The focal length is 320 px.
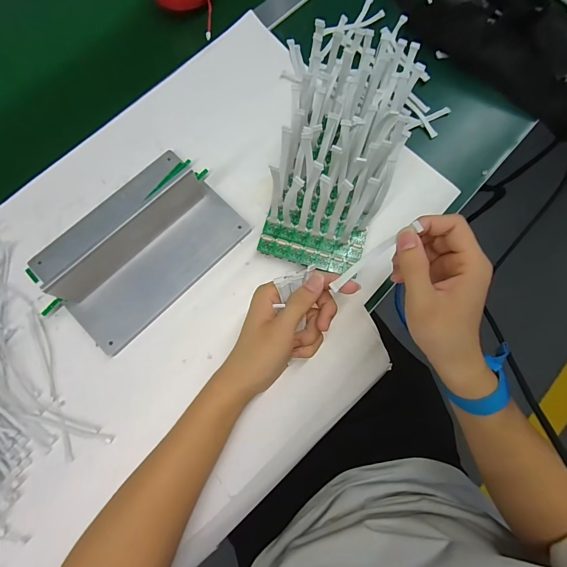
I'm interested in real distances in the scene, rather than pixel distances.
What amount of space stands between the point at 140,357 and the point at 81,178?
0.729 ft

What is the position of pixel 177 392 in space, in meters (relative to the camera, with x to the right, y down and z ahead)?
(-0.110, 0.112, 0.335)

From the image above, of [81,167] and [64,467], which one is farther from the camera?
[81,167]

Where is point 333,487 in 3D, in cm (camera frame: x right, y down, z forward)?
(6.6, 26.7, 42.8)

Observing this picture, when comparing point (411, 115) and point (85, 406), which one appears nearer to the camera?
point (85, 406)

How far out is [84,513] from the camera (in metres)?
0.31

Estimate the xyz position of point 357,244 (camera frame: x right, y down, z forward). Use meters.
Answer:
(0.081, -0.042, 0.354)

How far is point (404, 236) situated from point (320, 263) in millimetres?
107

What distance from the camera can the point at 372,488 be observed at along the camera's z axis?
1.352ft

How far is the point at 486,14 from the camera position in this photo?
40.1 centimetres

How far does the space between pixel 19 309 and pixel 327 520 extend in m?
0.43

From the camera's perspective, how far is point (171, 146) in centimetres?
39.0

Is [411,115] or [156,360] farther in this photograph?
[411,115]

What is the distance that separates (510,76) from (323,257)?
34.8cm

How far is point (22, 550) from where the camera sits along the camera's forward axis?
30.0cm

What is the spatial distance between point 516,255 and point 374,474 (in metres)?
1.10

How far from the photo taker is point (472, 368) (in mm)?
270

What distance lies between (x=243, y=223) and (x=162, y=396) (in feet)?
0.67

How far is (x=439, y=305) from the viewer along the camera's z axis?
0.836ft

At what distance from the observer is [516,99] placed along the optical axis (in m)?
0.42

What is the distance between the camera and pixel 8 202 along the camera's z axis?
0.36 meters
